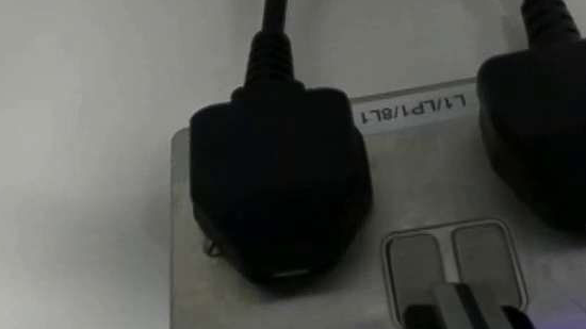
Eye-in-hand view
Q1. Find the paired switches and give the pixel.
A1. (416, 261)

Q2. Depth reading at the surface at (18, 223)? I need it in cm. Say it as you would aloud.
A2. Twenty-two centimetres

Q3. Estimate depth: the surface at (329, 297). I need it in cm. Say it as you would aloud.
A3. Eighteen centimetres

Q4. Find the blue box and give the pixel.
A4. No blue box in view

